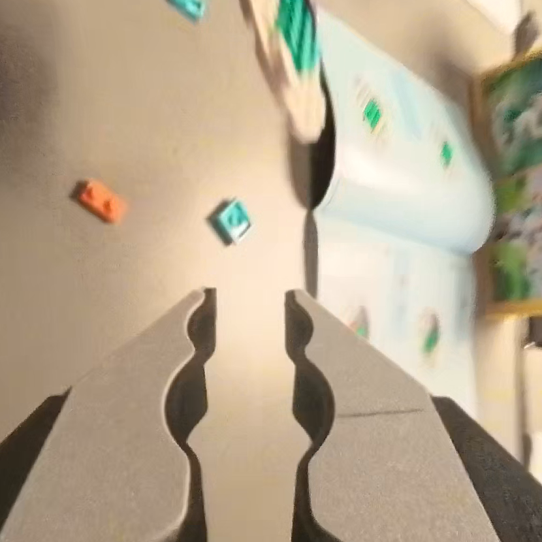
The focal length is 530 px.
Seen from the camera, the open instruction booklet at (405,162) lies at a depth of 324 millimetres.
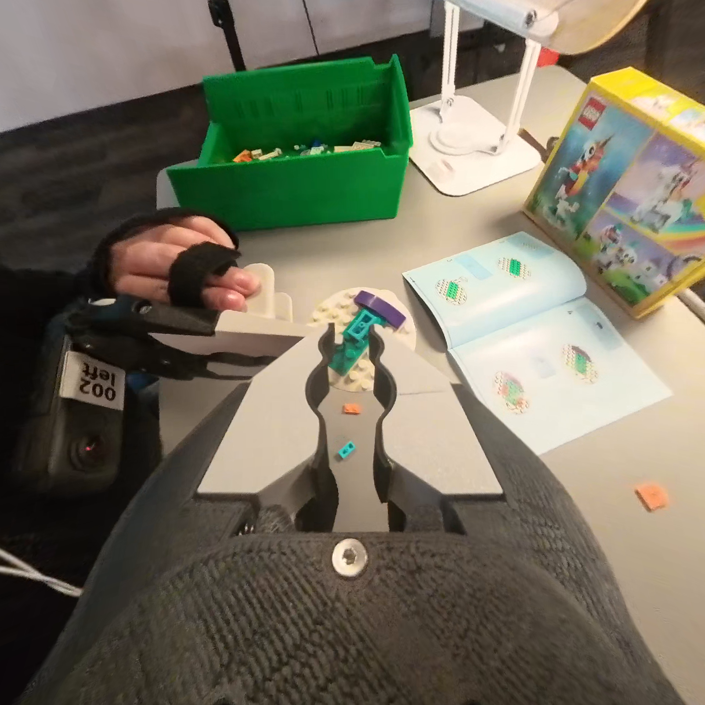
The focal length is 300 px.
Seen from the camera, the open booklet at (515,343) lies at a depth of 318 millimetres.
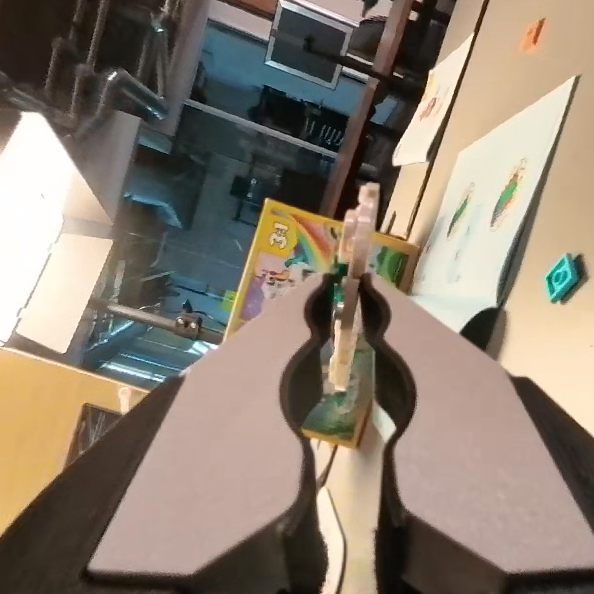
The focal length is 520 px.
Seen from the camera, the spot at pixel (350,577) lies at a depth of 375 millimetres.
